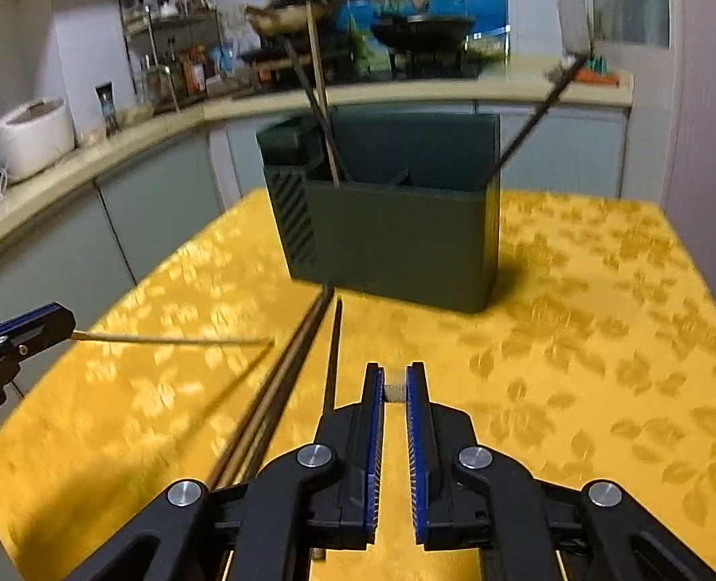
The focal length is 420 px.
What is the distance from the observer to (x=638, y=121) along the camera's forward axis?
0.726 meters

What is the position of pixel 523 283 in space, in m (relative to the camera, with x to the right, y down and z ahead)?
(0.161, -0.007, 0.383)

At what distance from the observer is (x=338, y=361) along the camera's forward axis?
335mm

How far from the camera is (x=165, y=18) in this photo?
1141 millimetres

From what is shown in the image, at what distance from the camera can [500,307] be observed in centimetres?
35.9

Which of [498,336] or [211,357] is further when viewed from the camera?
[211,357]

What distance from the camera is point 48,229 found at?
704mm

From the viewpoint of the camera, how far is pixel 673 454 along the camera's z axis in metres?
0.199

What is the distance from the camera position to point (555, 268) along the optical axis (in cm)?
39.3

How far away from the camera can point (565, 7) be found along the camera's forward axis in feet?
3.291

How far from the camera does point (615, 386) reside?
25.9 cm

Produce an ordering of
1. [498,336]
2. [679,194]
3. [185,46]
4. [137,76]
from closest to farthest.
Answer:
1. [498,336]
2. [679,194]
3. [137,76]
4. [185,46]

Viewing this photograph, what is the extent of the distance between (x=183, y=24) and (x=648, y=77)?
1.595m

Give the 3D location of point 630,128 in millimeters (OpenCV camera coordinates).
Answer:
(647, -389, 785)

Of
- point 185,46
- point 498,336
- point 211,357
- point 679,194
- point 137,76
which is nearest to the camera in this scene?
point 498,336

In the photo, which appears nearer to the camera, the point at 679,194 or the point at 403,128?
the point at 403,128

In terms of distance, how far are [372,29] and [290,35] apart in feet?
0.869

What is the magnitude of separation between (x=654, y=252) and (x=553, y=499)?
45.1cm

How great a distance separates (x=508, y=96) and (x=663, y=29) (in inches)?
16.28

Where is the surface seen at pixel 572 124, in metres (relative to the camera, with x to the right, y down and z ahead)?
(0.510, -0.401, 0.844)

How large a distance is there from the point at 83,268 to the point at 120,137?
0.462 meters

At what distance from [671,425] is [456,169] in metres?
0.264
